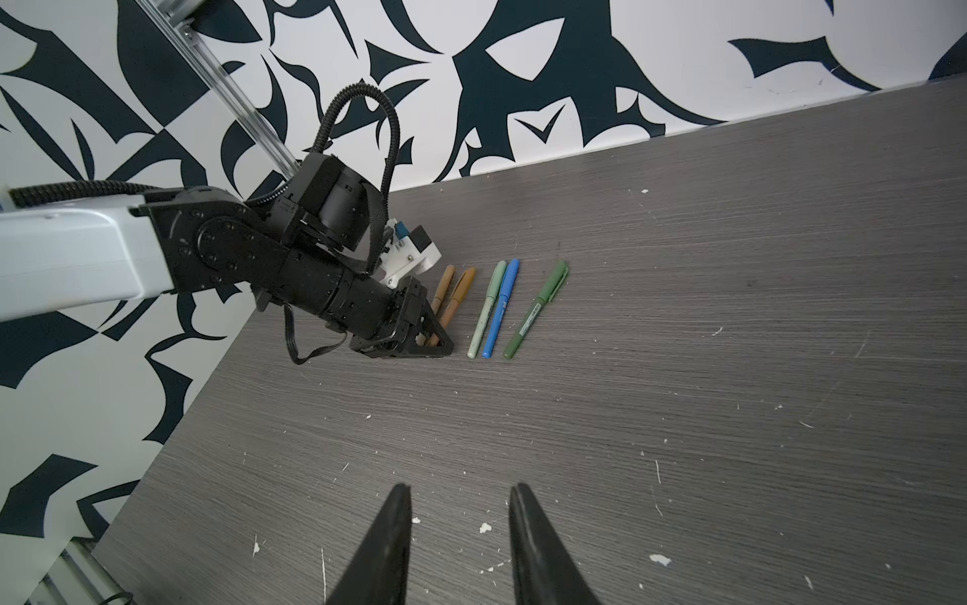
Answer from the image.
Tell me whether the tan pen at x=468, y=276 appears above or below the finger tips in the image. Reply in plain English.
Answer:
The tan pen at x=468, y=276 appears above the finger tips in the image.
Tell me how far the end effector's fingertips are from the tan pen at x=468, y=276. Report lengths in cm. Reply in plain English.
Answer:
Right now, the tan pen at x=468, y=276 is 40.5 centimeters from the gripper tips.
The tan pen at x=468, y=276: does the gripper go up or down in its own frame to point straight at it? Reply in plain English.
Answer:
In the end effector's frame, the vertical direction toward the tan pen at x=468, y=276 is down.
